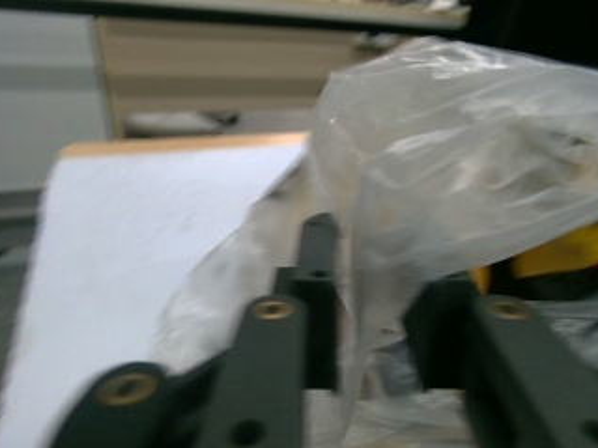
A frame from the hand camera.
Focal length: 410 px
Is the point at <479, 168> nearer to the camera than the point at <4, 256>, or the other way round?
Looks like the point at <479, 168>.
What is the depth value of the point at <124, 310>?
Its depth is about 29.9 centimeters.
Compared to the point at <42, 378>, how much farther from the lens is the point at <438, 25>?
Approximately 121.5 centimeters.
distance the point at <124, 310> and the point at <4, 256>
Estimated: 118.4 centimeters.
